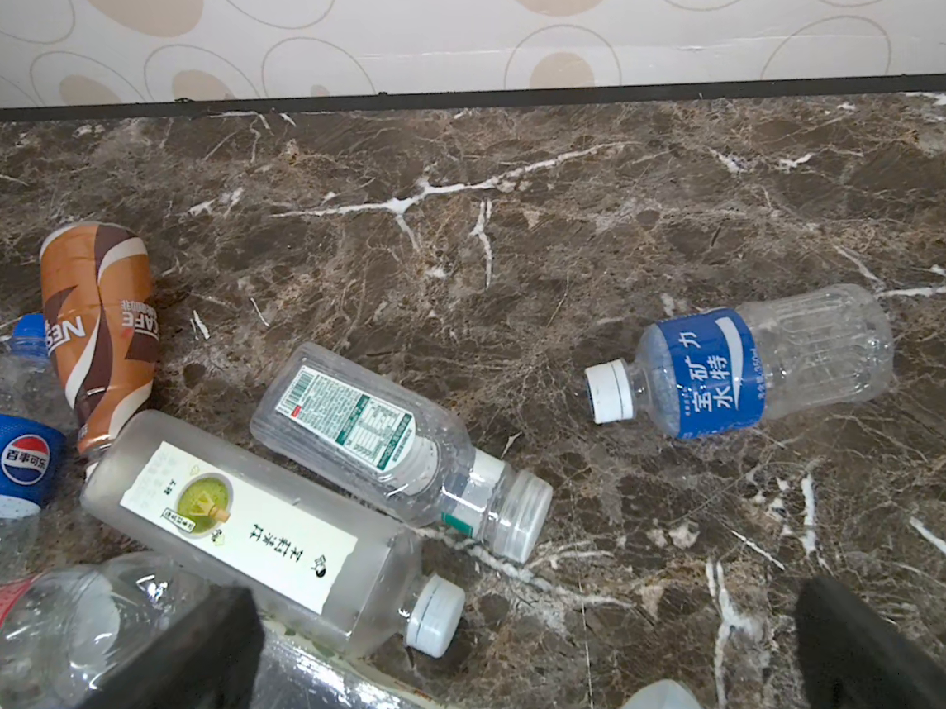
Query: how far in front of the tool tip is the blue-labelled bottle at (740,369), along the approach
Result: About 0.176 meters along the axis.
Query: Left or right of the claw is the blue-labelled bottle at (740,369)?
Result: Easy: right.
